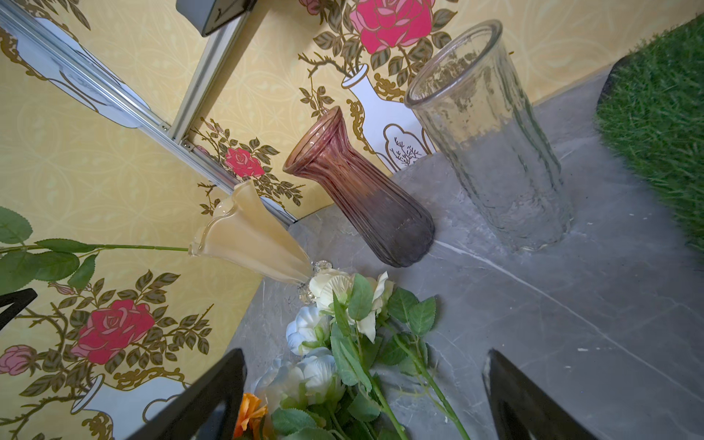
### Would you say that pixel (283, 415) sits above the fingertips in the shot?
No.

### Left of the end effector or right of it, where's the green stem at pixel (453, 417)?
Right.

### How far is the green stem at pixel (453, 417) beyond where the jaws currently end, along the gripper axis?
Around 62 millimeters.

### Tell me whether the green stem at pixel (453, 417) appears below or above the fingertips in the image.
Below.

